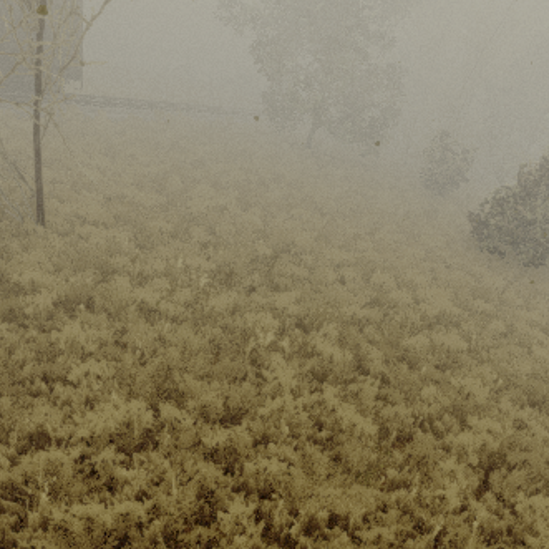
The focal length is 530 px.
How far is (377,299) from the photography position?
1274 cm

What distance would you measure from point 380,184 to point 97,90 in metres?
23.7

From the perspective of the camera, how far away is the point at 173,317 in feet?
32.9

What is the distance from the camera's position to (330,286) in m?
11.7

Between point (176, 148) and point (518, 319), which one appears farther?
point (176, 148)

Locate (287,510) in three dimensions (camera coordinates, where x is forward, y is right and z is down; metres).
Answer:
(5.70, 0.14, 2.64)

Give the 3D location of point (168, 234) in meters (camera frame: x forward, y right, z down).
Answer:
(13.06, -2.28, -0.80)

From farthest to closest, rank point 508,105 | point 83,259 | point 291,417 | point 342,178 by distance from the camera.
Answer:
1. point 508,105
2. point 342,178
3. point 83,259
4. point 291,417

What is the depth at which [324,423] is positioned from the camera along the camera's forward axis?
7.31m

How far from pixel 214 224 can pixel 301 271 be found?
14.6 feet

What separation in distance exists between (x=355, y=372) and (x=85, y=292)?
478 centimetres

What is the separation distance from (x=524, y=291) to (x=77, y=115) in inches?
848

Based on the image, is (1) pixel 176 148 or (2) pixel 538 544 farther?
(1) pixel 176 148

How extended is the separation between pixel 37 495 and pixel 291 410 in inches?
118

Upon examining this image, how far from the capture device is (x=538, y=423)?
7989 millimetres

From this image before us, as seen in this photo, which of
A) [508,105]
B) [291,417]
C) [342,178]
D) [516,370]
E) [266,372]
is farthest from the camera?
[508,105]

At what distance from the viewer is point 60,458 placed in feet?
19.1

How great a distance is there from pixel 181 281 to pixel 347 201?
12995mm

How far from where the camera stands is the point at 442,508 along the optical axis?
5822 millimetres

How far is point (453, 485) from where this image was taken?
581 centimetres

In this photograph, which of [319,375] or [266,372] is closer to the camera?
[266,372]

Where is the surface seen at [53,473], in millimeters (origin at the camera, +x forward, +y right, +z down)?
(5846, -2275, 2127)
